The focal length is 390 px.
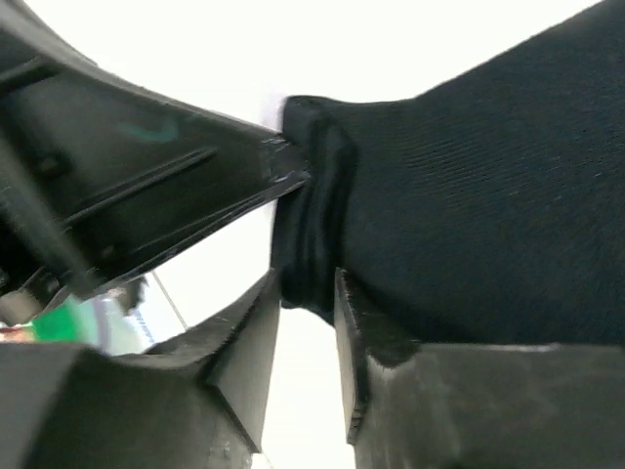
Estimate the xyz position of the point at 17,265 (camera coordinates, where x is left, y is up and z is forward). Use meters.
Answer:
(0.079, -0.009, 0.099)

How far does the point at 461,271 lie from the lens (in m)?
0.109

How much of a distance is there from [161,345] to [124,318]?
1.149 ft

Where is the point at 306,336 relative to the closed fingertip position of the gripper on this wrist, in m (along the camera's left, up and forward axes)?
(0.001, -0.030, 0.031)

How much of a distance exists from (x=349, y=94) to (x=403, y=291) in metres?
0.067

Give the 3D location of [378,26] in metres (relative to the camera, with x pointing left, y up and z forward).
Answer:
(-0.017, 0.061, 0.113)

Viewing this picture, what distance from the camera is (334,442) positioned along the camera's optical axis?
0.186m

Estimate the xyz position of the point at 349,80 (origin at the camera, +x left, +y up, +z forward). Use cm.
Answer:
(-0.9, 5.0, 12.5)

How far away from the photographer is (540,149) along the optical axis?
0.089 meters

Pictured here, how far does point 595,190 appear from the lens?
0.274 ft

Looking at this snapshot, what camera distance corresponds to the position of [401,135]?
11.4 cm

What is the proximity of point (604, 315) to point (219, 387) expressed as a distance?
0.288ft

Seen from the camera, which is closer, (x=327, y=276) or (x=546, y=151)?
(x=546, y=151)

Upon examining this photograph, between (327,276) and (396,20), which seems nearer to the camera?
(396,20)

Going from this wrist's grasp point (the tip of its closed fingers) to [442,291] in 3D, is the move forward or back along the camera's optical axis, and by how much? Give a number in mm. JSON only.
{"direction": "back", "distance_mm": 35}

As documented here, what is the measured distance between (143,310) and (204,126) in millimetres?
276

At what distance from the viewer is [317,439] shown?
0.197 meters

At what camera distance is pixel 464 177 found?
0.103 meters

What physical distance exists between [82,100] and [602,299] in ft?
0.468

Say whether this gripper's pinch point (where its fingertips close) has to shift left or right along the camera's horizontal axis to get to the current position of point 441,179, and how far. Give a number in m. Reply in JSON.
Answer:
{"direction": "right", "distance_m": 0.039}

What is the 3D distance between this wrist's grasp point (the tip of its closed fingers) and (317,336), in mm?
38

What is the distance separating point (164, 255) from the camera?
0.393 feet

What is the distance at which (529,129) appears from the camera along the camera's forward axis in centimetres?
9.0

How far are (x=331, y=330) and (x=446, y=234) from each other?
0.247ft

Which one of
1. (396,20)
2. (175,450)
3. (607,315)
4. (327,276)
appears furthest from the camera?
(327,276)

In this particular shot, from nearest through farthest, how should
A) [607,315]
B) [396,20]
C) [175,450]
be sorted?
[175,450] → [607,315] → [396,20]

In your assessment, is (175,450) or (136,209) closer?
(175,450)
